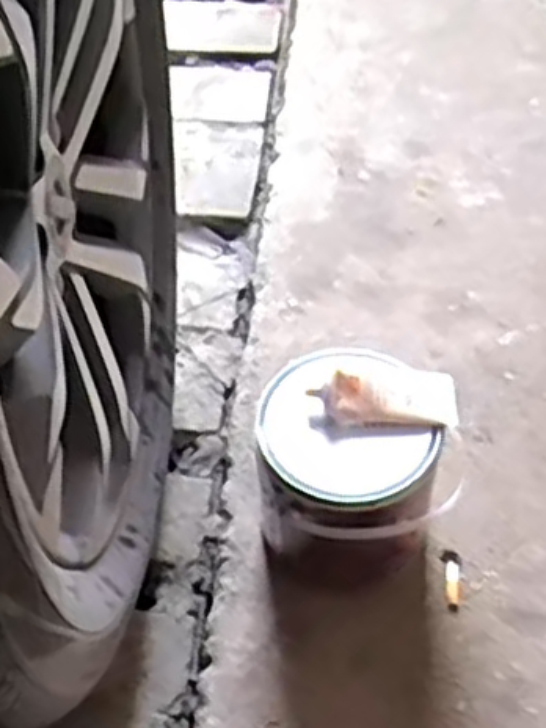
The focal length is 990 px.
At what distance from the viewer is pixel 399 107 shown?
1310 mm

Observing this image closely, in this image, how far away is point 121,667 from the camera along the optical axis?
0.871 meters

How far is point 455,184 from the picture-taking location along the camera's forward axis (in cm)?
122.3

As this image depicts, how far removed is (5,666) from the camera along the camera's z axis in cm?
51.2

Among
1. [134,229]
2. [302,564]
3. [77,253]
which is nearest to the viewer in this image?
[77,253]

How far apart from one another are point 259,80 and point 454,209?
34.2 centimetres

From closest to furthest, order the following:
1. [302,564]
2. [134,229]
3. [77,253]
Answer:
[77,253]
[302,564]
[134,229]

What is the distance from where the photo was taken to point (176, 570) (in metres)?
0.957

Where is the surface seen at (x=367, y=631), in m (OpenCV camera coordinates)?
(0.084, 0.235, 0.840)

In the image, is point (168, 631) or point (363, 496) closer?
point (363, 496)

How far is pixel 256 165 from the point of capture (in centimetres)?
126.0

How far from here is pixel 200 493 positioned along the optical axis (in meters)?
1.007

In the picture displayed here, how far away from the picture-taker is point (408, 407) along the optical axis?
2.623 ft

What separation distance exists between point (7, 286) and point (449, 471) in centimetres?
53.1

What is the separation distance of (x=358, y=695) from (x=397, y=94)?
0.803m

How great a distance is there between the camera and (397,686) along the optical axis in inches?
32.27

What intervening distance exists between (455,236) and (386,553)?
0.448 meters

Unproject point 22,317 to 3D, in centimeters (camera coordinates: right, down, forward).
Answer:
(-13.7, -2.3, 55.6)

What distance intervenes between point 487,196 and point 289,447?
54.7cm

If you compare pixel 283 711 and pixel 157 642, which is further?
pixel 157 642

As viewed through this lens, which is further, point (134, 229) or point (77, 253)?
point (134, 229)

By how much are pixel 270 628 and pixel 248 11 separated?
90.5 centimetres

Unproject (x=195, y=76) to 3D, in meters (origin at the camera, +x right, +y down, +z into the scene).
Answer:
(-0.101, -0.370, 1.387)
